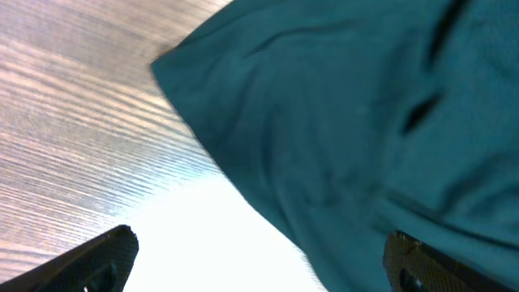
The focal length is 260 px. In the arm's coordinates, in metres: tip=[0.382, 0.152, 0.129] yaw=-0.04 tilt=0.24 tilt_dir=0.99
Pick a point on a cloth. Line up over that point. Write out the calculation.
Cloth: at (343, 98)
Spot straight below the gripper: (239, 147)
Offset right in the picture ≈ 0.089 m
Offset up in the picture ≈ 0.042 m
Picture right, in the arm's axes = (cos(yaw), sin(yaw)) = (cos(-0.04), sin(-0.04)) = (0.999, -0.040)
Picture up, in the arm's axes = (-sin(yaw), cos(yaw)) = (0.040, 0.999)
Move = offset right × picture right + offset up × picture up = 0.089 × (0.999, -0.040) + 0.042 × (0.040, 0.999) = (0.091, 0.038) m
New position = tip + move = (0.382, 0.152) + (0.091, 0.038) = (0.473, 0.190) m
Distance to move = √(0.091² + 0.038²) = 0.099 m
Lined up before the move (within 0.02 m)? 0.099 ≥ 0.02, so no
